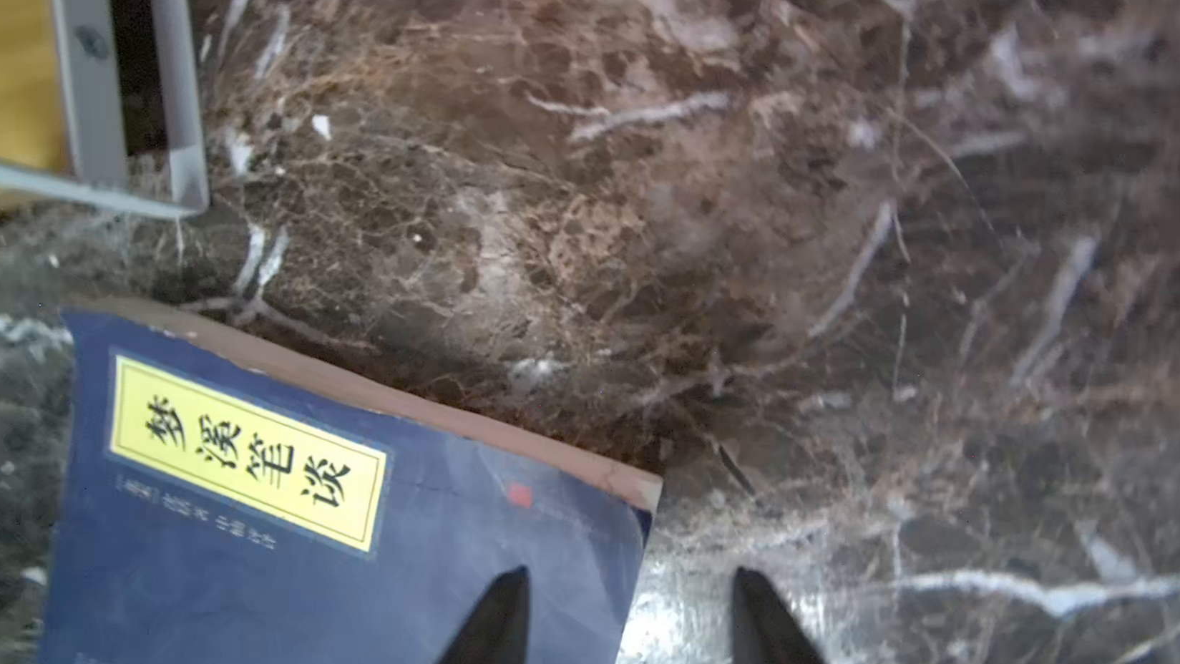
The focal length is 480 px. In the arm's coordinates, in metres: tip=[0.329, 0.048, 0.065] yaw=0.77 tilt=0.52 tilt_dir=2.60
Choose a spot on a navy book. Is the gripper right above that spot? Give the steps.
Navy book: at (302, 549)
Going straight down, the gripper lands at: (639, 534)
Offset right in the picture ≈ -0.104 m
Offset up in the picture ≈ -0.012 m
Picture right, in the arm's axes = (cos(yaw), sin(yaw)) = (cos(0.77), sin(0.77)) = (0.718, 0.696)
Picture up, in the arm's axes = (-sin(yaw), cos(yaw)) = (-0.696, 0.718)
Move = offset right × picture right + offset up × picture up = -0.104 × (0.718, 0.696) + (-0.012) × (-0.696, 0.718) = (-0.066, -0.081) m
Goal = tip + move = (0.329, 0.048) + (-0.066, -0.081) = (0.263, -0.033) m
Distance to move = √((-0.066)² + (-0.081)²) = 0.104 m
Lined up (within 0.02 m)? 0.104 ≥ 0.02, so no
